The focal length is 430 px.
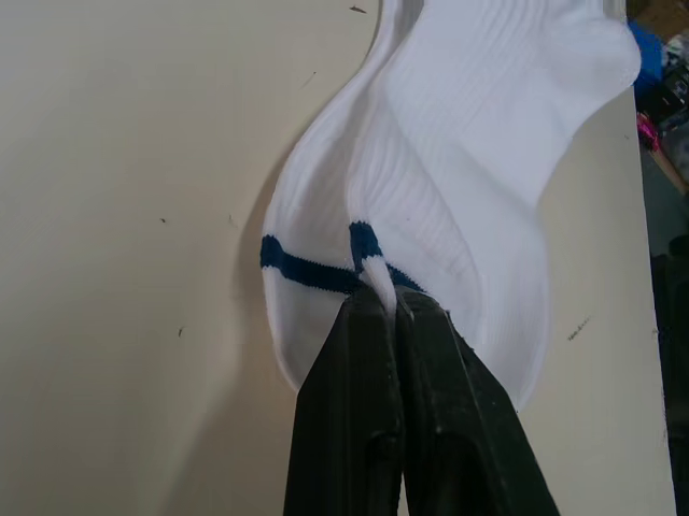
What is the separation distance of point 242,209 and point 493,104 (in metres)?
0.10

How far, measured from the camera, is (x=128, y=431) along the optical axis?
0.09 metres

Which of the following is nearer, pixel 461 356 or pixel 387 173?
pixel 461 356

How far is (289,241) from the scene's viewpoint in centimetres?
10.9

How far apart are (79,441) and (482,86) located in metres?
0.17

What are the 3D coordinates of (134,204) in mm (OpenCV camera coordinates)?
(-53, -13, 107)

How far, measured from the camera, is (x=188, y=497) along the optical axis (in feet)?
0.29

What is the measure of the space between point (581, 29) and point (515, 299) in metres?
0.13

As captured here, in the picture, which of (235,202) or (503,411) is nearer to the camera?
(503,411)

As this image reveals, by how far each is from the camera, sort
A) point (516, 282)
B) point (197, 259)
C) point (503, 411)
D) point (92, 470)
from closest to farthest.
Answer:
point (503, 411)
point (92, 470)
point (197, 259)
point (516, 282)

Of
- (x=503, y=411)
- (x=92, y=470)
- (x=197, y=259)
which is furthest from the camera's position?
(x=197, y=259)

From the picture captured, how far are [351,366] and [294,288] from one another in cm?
4.2

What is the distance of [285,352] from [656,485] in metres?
0.14

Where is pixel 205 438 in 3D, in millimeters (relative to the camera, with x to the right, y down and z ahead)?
(-30, 40, 93)

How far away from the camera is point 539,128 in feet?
0.56

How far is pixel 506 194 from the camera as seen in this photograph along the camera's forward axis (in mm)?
153

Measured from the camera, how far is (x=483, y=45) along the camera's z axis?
6.42 inches

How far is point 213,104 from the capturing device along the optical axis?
0.13 metres

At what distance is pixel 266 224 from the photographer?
0.366 ft

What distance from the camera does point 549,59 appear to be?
174mm

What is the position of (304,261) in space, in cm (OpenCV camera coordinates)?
(-1.0, 0.1, 10.7)

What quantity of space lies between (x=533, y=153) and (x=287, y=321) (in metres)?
0.12
